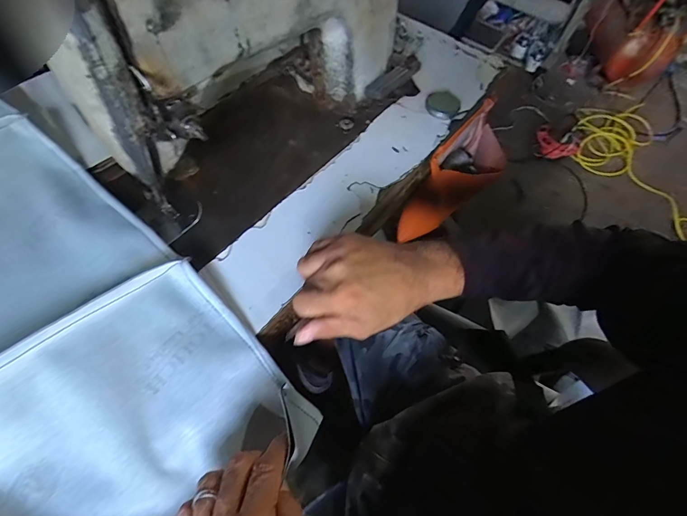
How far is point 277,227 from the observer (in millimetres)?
423

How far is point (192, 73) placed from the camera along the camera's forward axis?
1.002 ft

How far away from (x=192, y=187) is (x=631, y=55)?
2.196 meters

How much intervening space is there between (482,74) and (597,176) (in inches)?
51.99

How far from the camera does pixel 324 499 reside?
1.517ft

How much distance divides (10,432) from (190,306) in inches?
6.25

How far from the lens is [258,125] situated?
0.522m

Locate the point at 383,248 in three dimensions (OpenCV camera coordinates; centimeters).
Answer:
(3.6, -0.9, 33.3)

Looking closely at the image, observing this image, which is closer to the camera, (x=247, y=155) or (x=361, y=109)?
(x=247, y=155)

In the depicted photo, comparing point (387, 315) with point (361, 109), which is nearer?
point (387, 315)

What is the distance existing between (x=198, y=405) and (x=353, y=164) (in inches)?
13.23

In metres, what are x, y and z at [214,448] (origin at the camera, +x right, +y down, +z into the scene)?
(-0.110, 0.161, 0.306)

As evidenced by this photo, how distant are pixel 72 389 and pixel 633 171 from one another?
84.33 inches

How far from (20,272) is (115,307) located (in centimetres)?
12.2

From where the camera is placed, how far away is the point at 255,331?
355 mm

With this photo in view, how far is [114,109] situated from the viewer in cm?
27.2

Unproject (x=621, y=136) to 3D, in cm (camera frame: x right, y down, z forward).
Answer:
(128.2, -55.8, 166.6)

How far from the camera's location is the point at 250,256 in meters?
0.402

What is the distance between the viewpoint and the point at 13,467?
0.276 metres

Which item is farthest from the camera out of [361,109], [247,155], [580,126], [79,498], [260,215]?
[580,126]

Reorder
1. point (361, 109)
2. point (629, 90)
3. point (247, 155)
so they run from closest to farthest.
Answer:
point (247, 155) → point (361, 109) → point (629, 90)

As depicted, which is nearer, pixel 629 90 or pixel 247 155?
pixel 247 155

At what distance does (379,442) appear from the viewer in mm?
471
